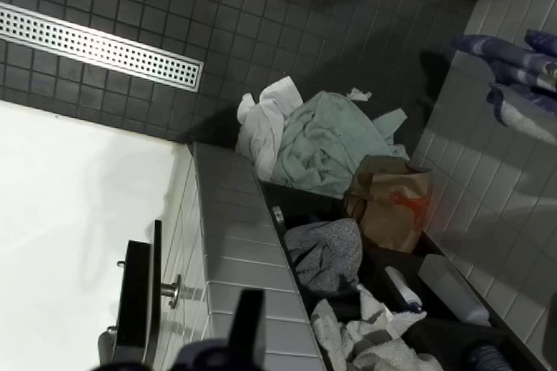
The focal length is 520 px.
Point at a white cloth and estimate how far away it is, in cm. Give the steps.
Position in the image: (262, 116)
Opposite edges: (247, 157), (281, 79)
Size in pixels = √((281 - 247)² + (157 - 79)²) = 85 px
Actual size ≈ 21.1 cm
Depth = focal length · actual size / size in pixels = 520 · 21.1 / 85 = 129.1 cm
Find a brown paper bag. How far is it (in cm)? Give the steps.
Position in the image: (388, 194)
Opposite edges: (347, 190), (426, 212)
Size in pixels = √((426 - 347)² + (212 - 190)²) = 82 px
Actual size ≈ 21.0 cm
Depth = focal length · actual size / size in pixels = 520 · 21.0 / 82 = 133.2 cm
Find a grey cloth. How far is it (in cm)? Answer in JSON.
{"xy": [325, 241], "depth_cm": 104.3}
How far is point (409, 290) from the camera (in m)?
1.082
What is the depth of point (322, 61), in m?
1.315
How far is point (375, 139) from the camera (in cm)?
141.0
